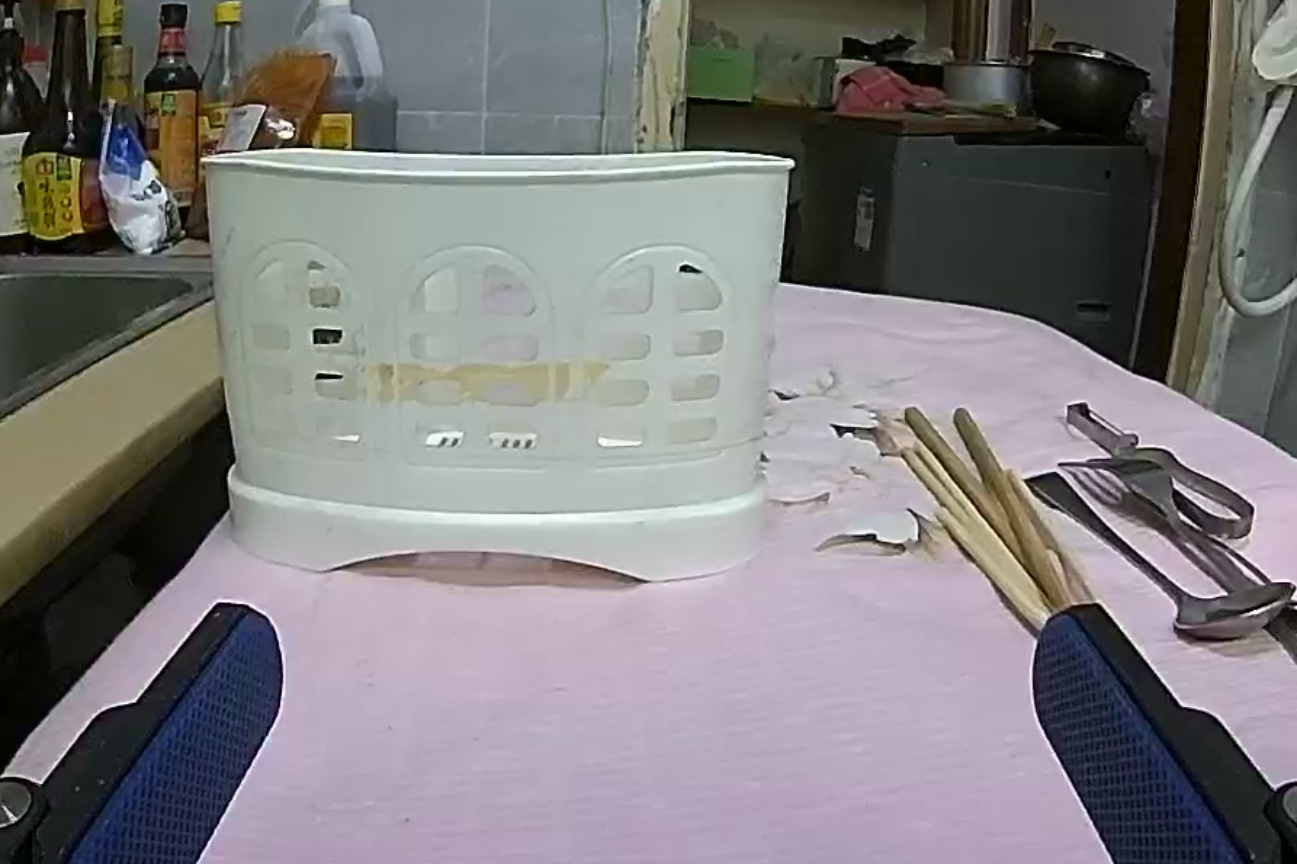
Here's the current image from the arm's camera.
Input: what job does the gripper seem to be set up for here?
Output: it looks like it's about to put the loose utensils into the white holder.
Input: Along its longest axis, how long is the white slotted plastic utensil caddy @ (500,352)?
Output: 0.176 m
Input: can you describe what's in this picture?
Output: a gripper is facing a white slotted plastic holder on a pink cloth, with chopsticks, a fork, a spoon and a peeler lying to the right and bottles by a sink at the back left.
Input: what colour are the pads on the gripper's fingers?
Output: dark blue
